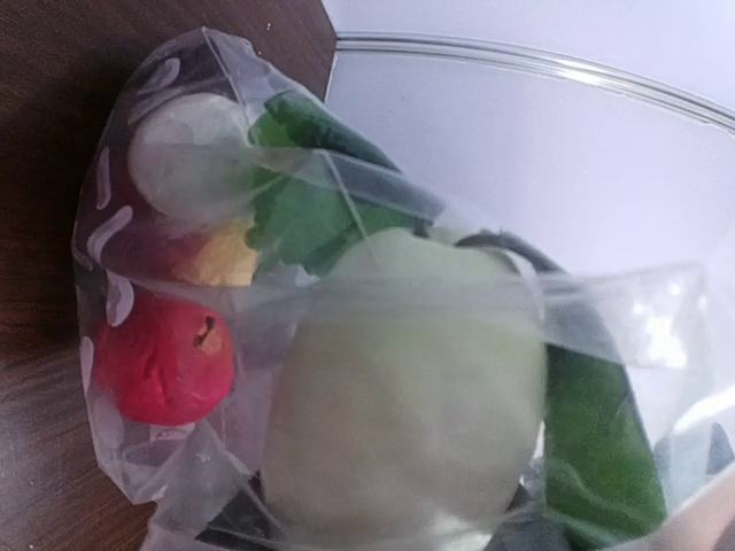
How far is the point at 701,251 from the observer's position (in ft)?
1.75

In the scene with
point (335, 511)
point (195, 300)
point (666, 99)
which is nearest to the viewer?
point (335, 511)

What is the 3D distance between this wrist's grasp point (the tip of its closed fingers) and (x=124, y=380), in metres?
0.08

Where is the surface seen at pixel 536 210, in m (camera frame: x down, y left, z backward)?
(-0.122, -0.255, -0.573)

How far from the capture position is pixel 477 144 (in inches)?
22.85

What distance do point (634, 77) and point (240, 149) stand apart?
2.418 feet

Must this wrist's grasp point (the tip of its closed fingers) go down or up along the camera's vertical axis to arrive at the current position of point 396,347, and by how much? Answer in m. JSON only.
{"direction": "up", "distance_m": 0.045}

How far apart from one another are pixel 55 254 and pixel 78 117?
0.07 m

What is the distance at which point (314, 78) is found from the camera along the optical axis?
1.589 ft

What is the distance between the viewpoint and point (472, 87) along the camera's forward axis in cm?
57.8

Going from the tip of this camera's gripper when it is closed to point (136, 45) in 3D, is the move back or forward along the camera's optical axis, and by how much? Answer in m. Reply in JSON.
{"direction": "forward", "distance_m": 0.080}

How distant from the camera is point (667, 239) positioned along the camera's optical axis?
545 mm

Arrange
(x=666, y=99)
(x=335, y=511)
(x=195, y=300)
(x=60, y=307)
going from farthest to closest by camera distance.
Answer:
(x=666, y=99) → (x=60, y=307) → (x=195, y=300) → (x=335, y=511)

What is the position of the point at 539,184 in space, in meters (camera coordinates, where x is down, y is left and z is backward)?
(-0.166, -0.261, -0.572)

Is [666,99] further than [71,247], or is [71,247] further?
[666,99]

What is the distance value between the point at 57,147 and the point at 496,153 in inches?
22.87

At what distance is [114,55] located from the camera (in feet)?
0.52

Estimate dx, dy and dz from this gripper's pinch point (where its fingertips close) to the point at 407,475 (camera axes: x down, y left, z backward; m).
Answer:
(-0.027, -0.003, 0.045)

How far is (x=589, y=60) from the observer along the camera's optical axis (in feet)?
1.71

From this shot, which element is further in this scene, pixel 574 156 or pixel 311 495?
pixel 574 156

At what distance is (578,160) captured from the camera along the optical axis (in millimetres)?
563

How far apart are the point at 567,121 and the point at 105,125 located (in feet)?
2.13

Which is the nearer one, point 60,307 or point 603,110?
point 60,307

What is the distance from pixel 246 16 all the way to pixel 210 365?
1.102 feet

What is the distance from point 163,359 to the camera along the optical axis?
94 mm

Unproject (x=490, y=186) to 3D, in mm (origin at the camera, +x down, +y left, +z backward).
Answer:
(-159, -180, -580)

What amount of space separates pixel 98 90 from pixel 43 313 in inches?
4.93
